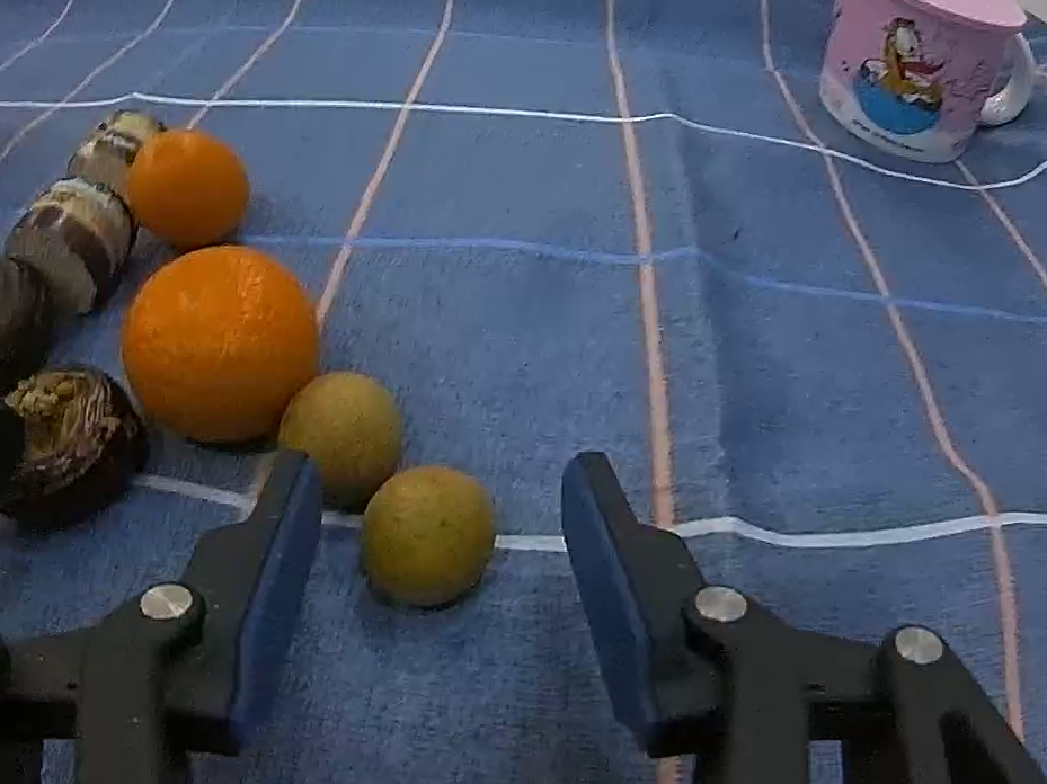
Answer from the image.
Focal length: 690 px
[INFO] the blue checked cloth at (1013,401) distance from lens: 6.0 inches.
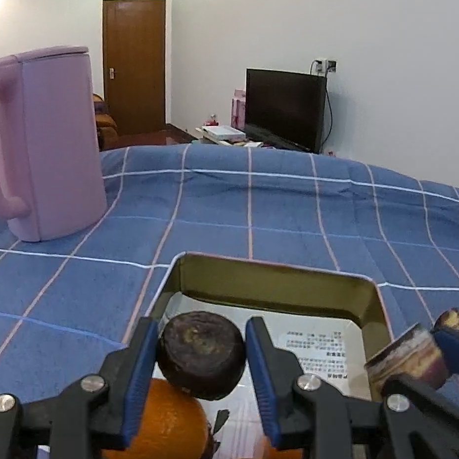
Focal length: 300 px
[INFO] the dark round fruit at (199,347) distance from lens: 4.3 inches.
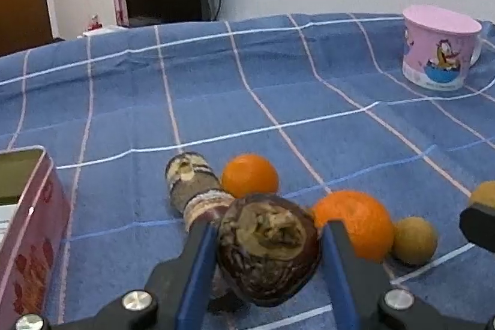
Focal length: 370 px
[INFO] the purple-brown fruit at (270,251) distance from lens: 4.4 inches.
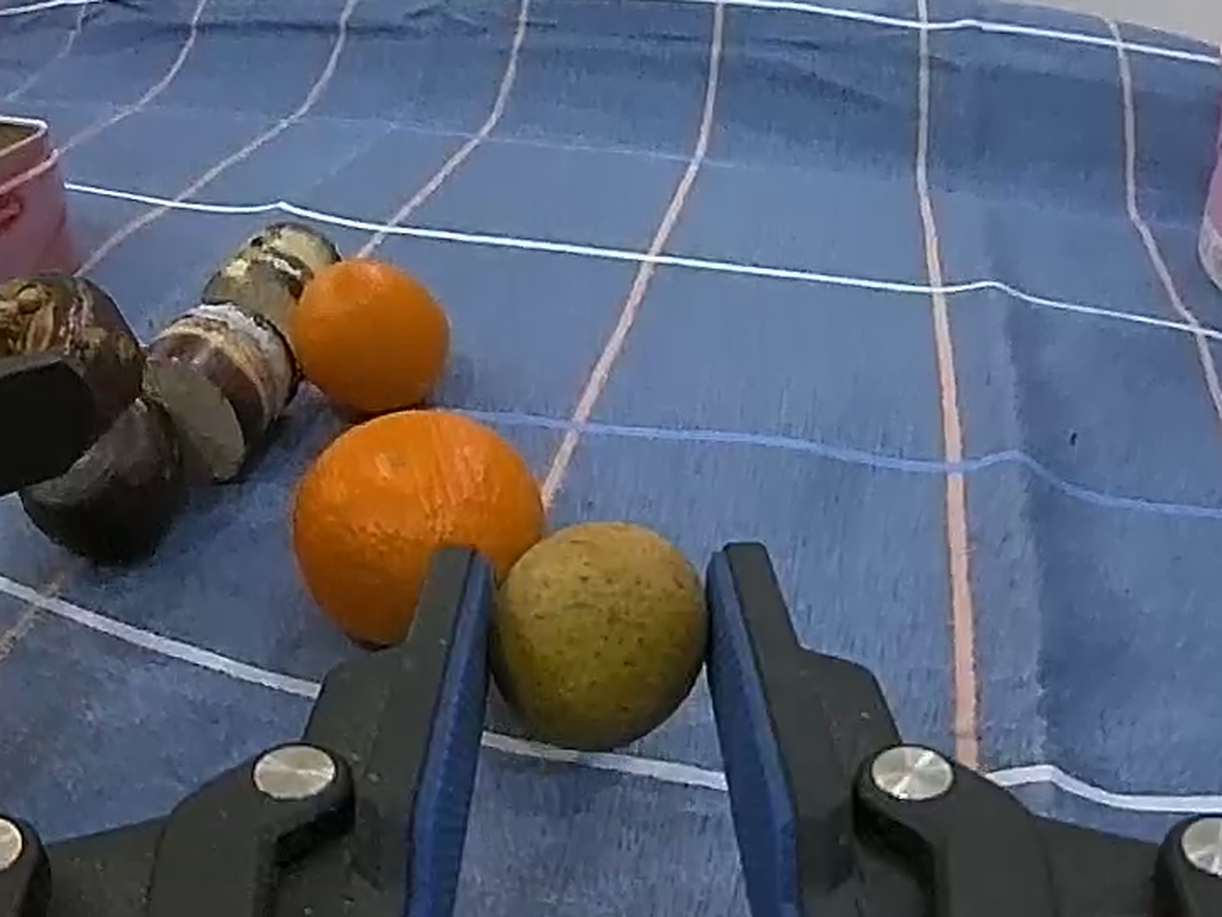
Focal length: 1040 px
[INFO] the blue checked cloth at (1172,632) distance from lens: 7.1 inches.
